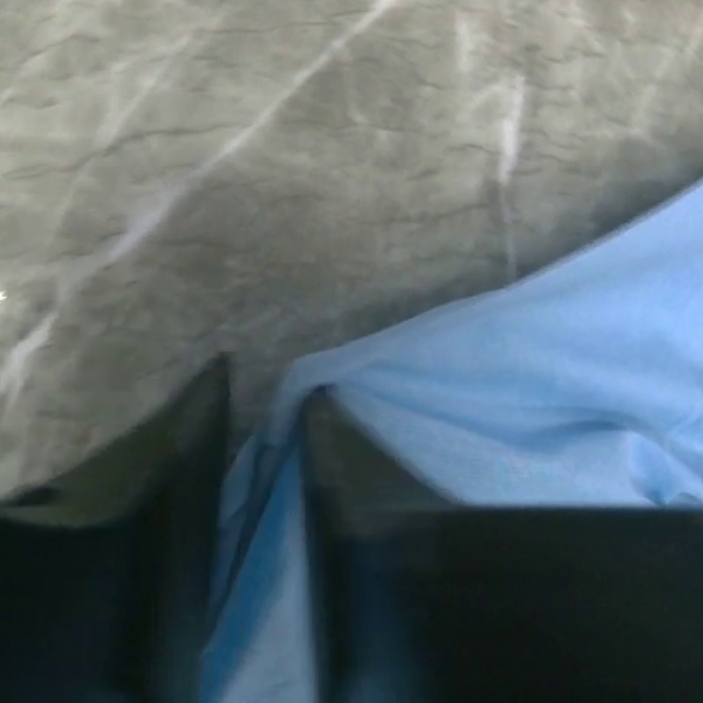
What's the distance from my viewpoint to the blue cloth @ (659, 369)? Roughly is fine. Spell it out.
Nineteen centimetres.
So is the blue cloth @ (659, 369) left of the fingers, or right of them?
Right.
